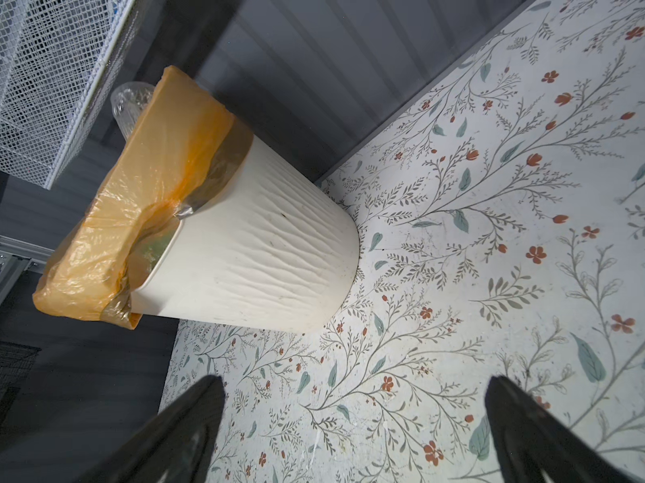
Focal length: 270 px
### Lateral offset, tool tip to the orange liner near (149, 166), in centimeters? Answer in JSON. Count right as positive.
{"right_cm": -15.9}

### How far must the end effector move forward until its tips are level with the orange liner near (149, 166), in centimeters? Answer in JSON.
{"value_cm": 15.3}

